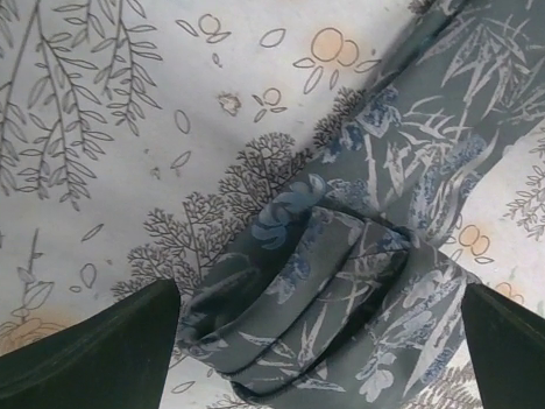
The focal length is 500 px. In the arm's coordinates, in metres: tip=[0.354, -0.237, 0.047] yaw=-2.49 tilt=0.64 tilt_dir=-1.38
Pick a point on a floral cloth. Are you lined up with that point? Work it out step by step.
Floral cloth: pixel (327, 303)
Where the gripper would land if it went straight down: (322, 289)
Offset right in the picture ≈ 0.000 m
Offset up in the picture ≈ -0.004 m
Picture right, in the arm's axes = (cos(yaw), sin(yaw)) = (cos(-2.49), sin(-2.49)) = (-0.795, -0.606)
Picture up, in the arm's axes = (-sin(yaw), cos(yaw)) = (0.606, -0.795)
Move = offset right × picture right + offset up × picture up = 0.000 × (-0.795, -0.606) + (-0.004) × (0.606, -0.795) = (-0.002, 0.003) m
New position = tip + move = (0.354, -0.237) + (-0.002, 0.003) = (0.352, -0.234) m
Length of the move = √((-0.002)² + 0.003²) = 0.004 m
Lined up (within 0.02 m)? 0.004 < 0.02, so yes
